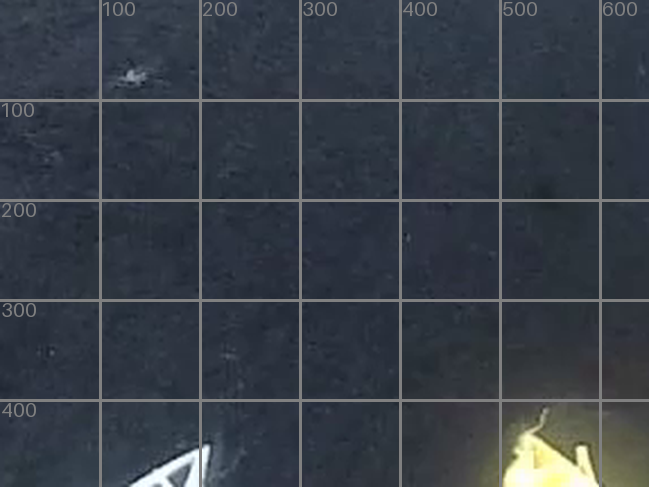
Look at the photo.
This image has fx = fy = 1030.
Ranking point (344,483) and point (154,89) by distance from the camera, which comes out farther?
My answer is point (154,89).
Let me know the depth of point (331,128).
I'd estimate 0.285 meters.
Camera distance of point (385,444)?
The depth is 0.228 meters.
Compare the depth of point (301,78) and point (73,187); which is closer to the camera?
Closer: point (73,187)
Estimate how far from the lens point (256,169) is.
It's roughly 0.270 meters from the lens.
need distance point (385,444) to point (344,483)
About 0.014 meters, straight-line.
